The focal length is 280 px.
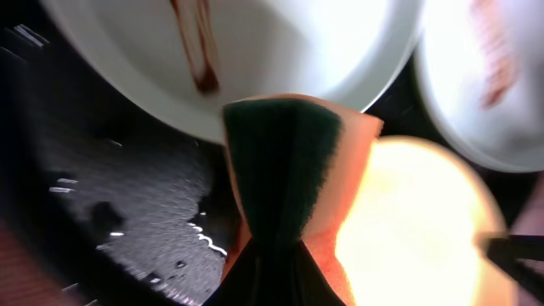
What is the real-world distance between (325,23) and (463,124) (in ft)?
0.40

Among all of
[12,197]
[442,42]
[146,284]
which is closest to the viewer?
[12,197]

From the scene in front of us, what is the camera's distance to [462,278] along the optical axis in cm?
19.5

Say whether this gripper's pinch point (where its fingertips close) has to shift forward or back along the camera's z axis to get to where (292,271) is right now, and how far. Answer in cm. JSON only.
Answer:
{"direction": "back", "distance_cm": 2.7}

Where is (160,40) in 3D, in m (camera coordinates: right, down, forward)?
(-0.054, -0.054, 0.130)

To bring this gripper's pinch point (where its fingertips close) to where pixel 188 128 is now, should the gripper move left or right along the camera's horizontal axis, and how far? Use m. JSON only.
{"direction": "left", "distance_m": 0.040}

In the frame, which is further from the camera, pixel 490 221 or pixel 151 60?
pixel 490 221

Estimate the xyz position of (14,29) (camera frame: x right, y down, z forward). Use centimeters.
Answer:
(-10.9, -5.2, 11.4)

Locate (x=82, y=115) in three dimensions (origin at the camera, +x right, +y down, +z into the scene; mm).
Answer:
(-89, -18, 126)

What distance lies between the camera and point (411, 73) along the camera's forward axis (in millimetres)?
180

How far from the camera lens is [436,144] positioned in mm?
193

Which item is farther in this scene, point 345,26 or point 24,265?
point 345,26

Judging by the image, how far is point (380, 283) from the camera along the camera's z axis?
17.7cm

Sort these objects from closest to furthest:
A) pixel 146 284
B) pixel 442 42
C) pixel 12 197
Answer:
pixel 12 197 → pixel 146 284 → pixel 442 42

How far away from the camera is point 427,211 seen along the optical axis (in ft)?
0.61

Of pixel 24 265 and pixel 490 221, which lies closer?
pixel 24 265

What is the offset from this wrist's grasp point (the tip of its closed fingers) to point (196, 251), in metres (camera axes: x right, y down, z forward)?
(-0.042, 0.020, 0.057)

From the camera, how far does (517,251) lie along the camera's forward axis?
17.7 centimetres

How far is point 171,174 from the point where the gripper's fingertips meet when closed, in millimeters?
75

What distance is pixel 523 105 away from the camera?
19.9 cm

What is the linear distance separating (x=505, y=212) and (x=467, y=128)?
3.17 inches

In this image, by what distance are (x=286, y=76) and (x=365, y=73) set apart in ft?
0.15

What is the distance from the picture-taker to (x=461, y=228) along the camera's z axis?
193 mm

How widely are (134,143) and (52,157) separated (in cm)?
3.5

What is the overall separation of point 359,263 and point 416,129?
0.318ft

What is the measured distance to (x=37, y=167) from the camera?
0.12 m

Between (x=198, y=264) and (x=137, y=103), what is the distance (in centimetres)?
9.2
